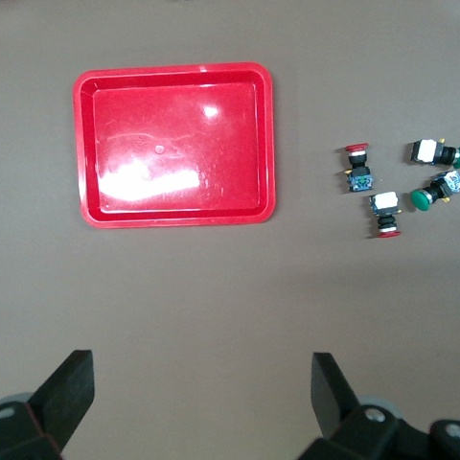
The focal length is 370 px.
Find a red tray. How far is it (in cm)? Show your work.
Pixel: (175, 144)
Opposite edges: (77, 151), (272, 141)
Apparent size = sqrt((272 - 77)^2 + (151 - 141)^2) = 195 px
Real size: about 33.0 cm
Distance from the camera = focal length * real size / apparent size = 370 * 33.0 / 195 = 62.6 cm
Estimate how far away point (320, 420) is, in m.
0.14
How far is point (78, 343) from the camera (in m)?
0.69
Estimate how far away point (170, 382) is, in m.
0.69
